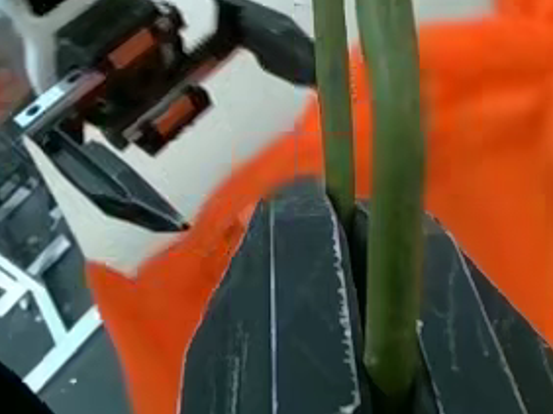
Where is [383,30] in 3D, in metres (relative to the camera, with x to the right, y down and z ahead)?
(0.008, -0.014, 0.060)

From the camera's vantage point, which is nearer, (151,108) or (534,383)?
(534,383)

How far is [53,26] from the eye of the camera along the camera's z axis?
0.962 ft

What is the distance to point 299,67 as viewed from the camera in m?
0.32

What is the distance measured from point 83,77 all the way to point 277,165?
0.446ft

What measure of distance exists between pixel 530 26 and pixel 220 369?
31.9cm

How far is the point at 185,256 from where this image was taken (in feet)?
1.32

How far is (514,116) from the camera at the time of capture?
0.32 m

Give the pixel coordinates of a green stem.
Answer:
[373, 46]

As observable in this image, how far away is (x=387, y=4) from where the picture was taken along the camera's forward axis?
2.36 inches

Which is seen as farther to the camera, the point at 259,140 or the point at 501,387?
the point at 259,140

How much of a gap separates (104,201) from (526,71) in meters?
0.19

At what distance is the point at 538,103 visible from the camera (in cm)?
32.0

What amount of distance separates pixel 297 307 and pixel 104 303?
1.113 feet

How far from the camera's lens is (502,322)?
2.66 inches

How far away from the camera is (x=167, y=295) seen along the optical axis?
1.252ft

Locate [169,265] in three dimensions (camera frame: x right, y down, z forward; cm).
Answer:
(-5.5, 3.0, 40.1)

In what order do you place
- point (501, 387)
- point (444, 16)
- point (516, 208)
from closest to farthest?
point (501, 387)
point (516, 208)
point (444, 16)
